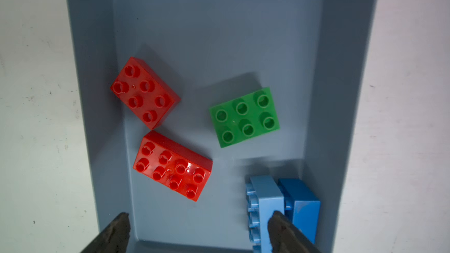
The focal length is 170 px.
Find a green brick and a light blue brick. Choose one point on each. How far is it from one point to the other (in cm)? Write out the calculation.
Green brick: at (245, 117), depth ≈ 13.2 cm
Light blue brick: at (266, 198), depth ≈ 13.3 cm
Gap in the image plane ≈ 6.0 cm
Depth gap = 13.3 - 13.2 = 0.1 cm
Straight-line distance = √(gap in the image plane² + depth gap²) = √(6.0² + 0.1²) = 6.0 cm
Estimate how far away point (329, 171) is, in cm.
12.8
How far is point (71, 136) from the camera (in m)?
0.18
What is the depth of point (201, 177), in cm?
14.5
